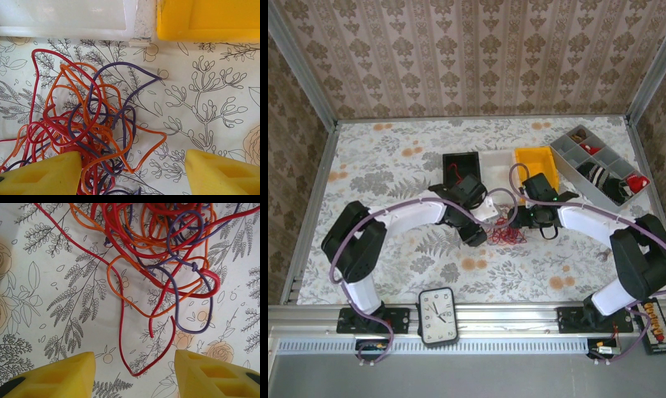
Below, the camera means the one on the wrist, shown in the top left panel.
* **farther from viewpoint the white bin seen at (x=65, y=16) vs the spot at (x=26, y=37):** The spot at (x=26, y=37)
* **est. distance the yellow bin seen at (x=203, y=20) to the white bin seen at (x=65, y=16):** 0.075 m
* **the yellow bin seen at (x=203, y=20) distance from viewpoint:** 0.075 m
* **the spot at (x=124, y=152) camera depth:** 0.102 m
* **the spot at (x=17, y=130) depth estimate:** 0.151 m
* **camera range to the spot at (x=64, y=37):** 0.106 m
* **the spot at (x=118, y=10) depth from viewpoint:** 0.080 m
* **range to the spot at (x=129, y=187):** 0.130 m
